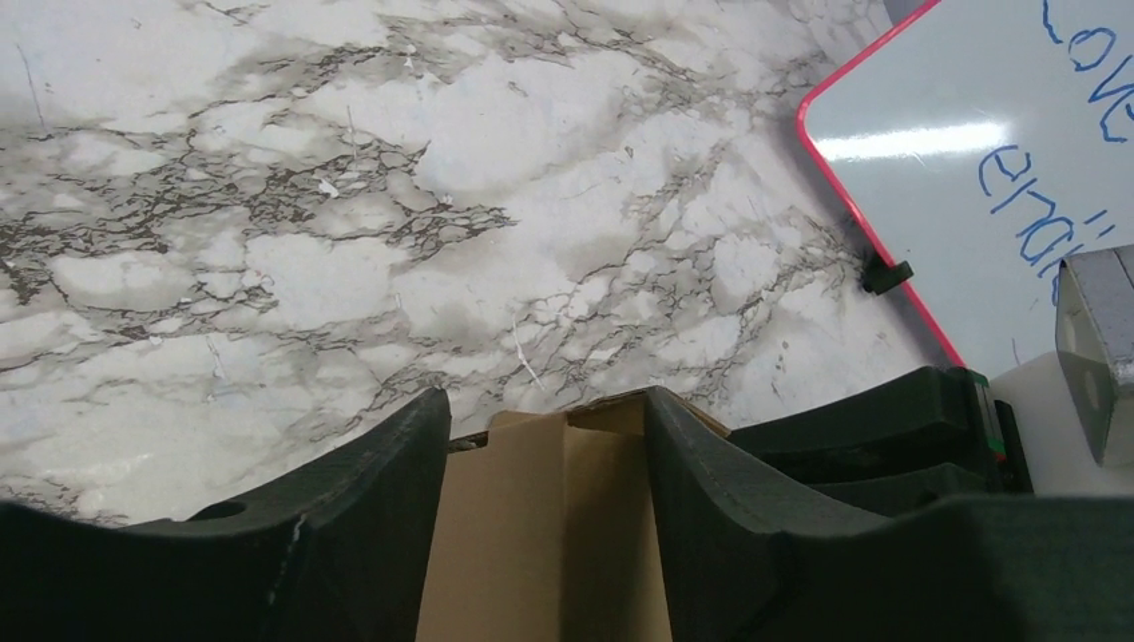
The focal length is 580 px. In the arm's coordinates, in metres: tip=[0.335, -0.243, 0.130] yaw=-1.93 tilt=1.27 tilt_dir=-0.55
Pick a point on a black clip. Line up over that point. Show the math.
Black clip: at (885, 274)
Going straight down, the gripper lands at: (408, 454)
Gap right in the image ≈ 0.347 m
Gap up in the image ≈ 0.155 m
Image right, in the arm's axes = (cos(yaw), sin(yaw)) = (cos(-1.93), sin(-1.93)) = (-0.352, -0.936)
Image up, in the arm's axes = (-sin(yaw), cos(yaw)) = (0.936, -0.352)
Move = gap right × image right + gap up × image up = 0.347 × (-0.352, -0.936) + 0.155 × (0.936, -0.352) = (0.023, -0.379) m
New position = tip + move = (0.335, -0.243) + (0.023, -0.379) = (0.358, -0.622) m
Length of the move = √(0.023² + (-0.379)²) = 0.380 m
Lined up already (within 0.02 m)? 0.380 ≥ 0.02, so no
